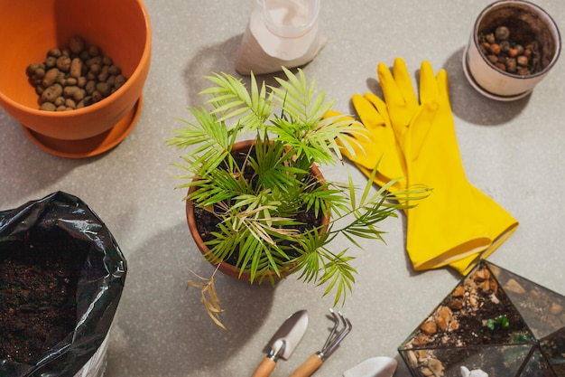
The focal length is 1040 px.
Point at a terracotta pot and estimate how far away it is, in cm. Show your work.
Location: (204, 249)
Edge pixels: (218, 268), (253, 140)
Size in pixels = √((253 - 218)² + (268 - 140)²) = 133 px
Physical size ≈ 15.8 cm
Distance = focal length · physical size / size in pixels = 1040 · 15.8 / 133 = 123.5 cm
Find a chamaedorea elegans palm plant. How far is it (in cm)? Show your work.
Location: (278, 181)
Edge pixels: (204, 90), (354, 282)
Size in pixels = √((354 - 204)² + (282 - 90)²) = 244 px
Physical size ≈ 27.9 cm
Distance = focal length · physical size / size in pixels = 1040 · 27.9 / 244 = 118.9 cm
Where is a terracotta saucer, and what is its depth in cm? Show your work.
Location: (89, 142)
Edge pixels: (40, 147), (136, 122)
Size in pixels = √((136 - 40)² + (147 - 122)²) = 99 px
Physical size ≈ 13.6 cm
Distance = focal length · physical size / size in pixels = 1040 · 13.6 / 99 = 142.9 cm
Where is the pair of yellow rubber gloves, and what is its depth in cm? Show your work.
Location: (427, 164)
Edge pixels: (378, 65), (474, 266)
Size in pixels = √((474 - 378)² + (266 - 65)²) = 223 px
Physical size ≈ 31.2 cm
Distance = focal length · physical size / size in pixels = 1040 · 31.2 / 223 = 145.5 cm
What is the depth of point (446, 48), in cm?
153.9
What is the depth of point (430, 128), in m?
1.486
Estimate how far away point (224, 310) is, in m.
1.385
